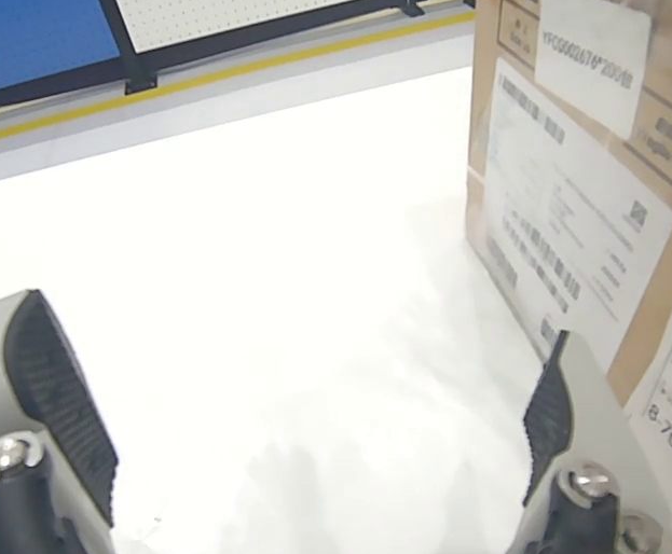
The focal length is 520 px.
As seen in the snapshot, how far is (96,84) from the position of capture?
6.783 feet

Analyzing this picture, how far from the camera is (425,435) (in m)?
0.20

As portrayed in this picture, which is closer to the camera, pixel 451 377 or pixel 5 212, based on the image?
pixel 451 377

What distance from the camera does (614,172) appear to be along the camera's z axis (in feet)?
0.47

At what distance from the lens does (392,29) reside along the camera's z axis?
7.141 feet

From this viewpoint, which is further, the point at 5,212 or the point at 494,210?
the point at 5,212

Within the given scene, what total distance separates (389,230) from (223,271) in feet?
0.31

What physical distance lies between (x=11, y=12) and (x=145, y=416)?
87.95 inches

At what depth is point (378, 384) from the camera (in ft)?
0.71

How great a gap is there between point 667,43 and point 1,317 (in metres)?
0.15

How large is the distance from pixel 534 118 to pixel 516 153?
0.067 feet

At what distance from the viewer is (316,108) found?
1.335 feet

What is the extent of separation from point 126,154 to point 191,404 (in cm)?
25.4

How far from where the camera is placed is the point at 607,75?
0.447ft

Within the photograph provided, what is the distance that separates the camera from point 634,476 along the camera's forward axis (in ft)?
0.28

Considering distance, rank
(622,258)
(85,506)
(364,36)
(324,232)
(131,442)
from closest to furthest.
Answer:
(85,506) → (622,258) → (131,442) → (324,232) → (364,36)

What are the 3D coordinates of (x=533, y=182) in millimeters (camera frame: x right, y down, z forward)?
(69, -33, 188)

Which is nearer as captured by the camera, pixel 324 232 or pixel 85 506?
pixel 85 506

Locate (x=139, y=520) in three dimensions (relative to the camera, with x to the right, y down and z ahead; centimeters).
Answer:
(-7.4, 9.2, 18.3)

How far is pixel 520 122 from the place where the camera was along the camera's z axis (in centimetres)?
18.8

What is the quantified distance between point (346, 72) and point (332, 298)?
1.85 meters

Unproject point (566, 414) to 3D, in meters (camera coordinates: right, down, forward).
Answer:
(0.044, 0.026, 0.099)

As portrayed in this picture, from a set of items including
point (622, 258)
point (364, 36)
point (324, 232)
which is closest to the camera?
point (622, 258)
